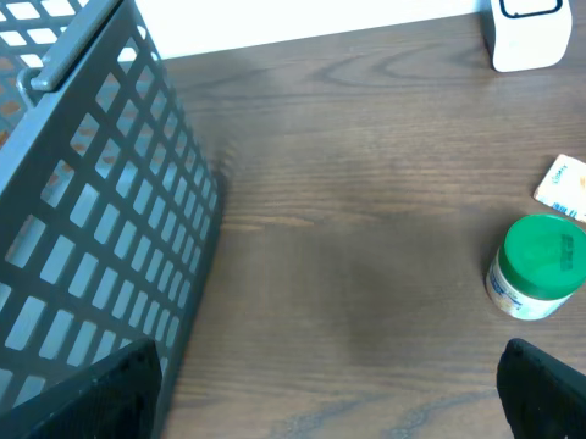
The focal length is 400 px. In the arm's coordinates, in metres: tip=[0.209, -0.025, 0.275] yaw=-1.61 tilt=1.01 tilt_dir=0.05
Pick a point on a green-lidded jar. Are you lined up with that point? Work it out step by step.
Green-lidded jar: pixel (541, 267)
Spot straight below the gripper: (374, 433)
Gap right in the image ~ 0.138 m
Gap up in the image ~ 0.107 m
Image right, in the arm's axes = (cos(yaw), sin(yaw)) = (cos(-1.61), sin(-1.61)) = (-0.039, -0.999)
Image up, in the arm's axes = (-sin(yaw), cos(yaw)) = (0.999, -0.039)
Move = gap right * image right + gap up * image up = 0.138 * (-0.039, -0.999) + 0.107 * (0.999, -0.039) = (0.102, -0.142) m
Goal = tip + move = (0.209, -0.025) + (0.102, -0.142) = (0.311, -0.167) m
Length of the move = sqrt(0.102**2 + (-0.142)**2) = 0.175 m
Lined up (within 0.02 m)? 0.175 >= 0.02, so no
